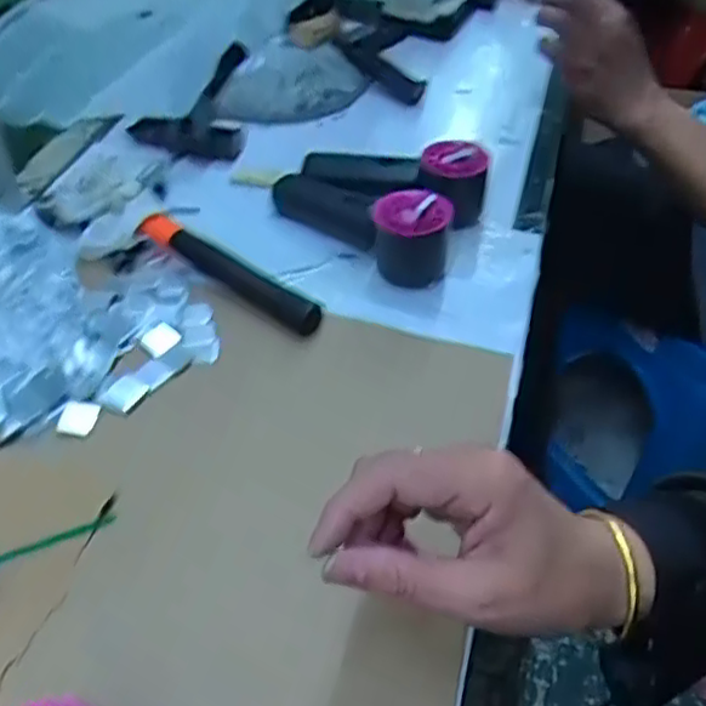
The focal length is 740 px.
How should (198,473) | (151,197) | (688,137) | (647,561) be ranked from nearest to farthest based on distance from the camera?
(647,561) → (198,473) → (151,197) → (688,137)

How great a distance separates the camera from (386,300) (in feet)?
1.83

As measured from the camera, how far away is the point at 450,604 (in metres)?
0.31

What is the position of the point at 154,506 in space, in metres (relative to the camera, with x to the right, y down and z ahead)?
(-0.136, 0.105, 0.510)

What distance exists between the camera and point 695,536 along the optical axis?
34.8 centimetres

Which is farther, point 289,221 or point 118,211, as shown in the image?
point 289,221

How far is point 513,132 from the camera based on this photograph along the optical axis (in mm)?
732

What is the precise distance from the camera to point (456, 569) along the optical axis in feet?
1.02

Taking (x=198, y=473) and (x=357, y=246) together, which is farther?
(x=357, y=246)

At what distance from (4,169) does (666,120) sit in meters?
0.59

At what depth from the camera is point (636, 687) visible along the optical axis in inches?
14.36

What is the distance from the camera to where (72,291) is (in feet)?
1.66

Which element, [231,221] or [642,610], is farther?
[231,221]

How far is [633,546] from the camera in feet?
1.11

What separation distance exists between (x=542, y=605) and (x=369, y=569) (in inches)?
2.85

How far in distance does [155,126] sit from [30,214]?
0.17 meters

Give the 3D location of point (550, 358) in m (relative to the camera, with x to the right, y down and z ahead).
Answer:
(0.347, 0.010, 1.308)

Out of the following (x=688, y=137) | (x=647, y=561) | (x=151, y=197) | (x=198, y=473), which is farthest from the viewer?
(x=688, y=137)

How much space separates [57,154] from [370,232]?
0.983ft

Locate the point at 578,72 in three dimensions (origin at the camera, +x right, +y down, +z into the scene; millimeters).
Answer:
(212, -264, 699)

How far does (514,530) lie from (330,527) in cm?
7.6

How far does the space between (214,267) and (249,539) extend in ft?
0.66

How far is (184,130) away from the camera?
0.67 meters
